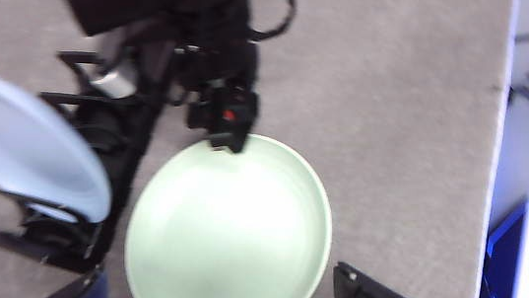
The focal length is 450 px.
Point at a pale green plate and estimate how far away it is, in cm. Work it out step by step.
Location: (230, 233)
Edge pixels: (125, 258), (330, 230)
Span in pixels = sqrt((330 - 125)^2 + (258 - 230)^2) = 207 px
Real span ≈ 20.1 cm
Depth = focal length * real span / span in pixels = 450 * 20.1 / 207 = 43.7 cm
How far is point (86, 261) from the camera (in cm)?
46.0
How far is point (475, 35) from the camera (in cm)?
39.6
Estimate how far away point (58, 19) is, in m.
0.65
